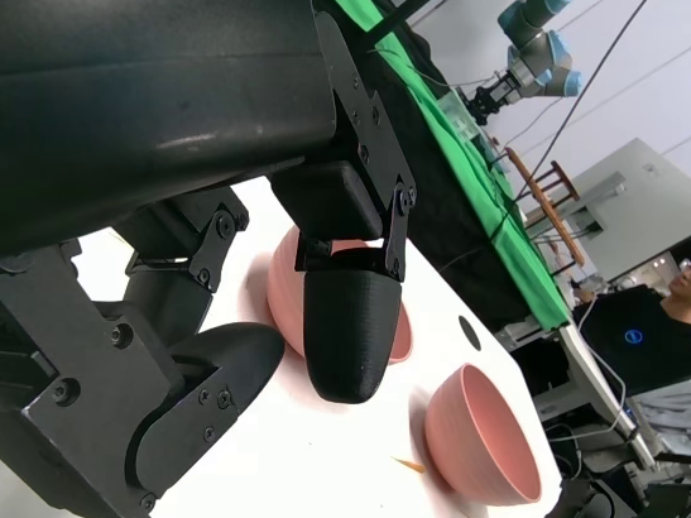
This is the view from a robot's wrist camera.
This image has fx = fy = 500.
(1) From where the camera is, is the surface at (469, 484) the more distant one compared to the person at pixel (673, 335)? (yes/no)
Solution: No.
